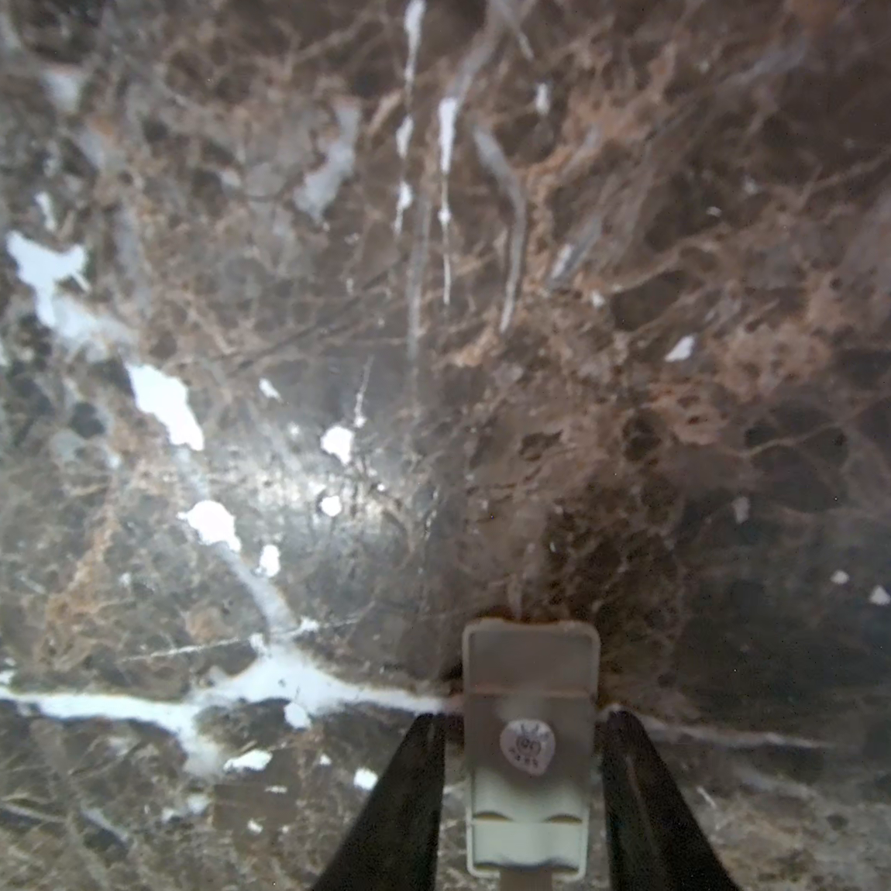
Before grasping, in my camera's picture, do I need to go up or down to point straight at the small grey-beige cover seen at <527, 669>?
Up.
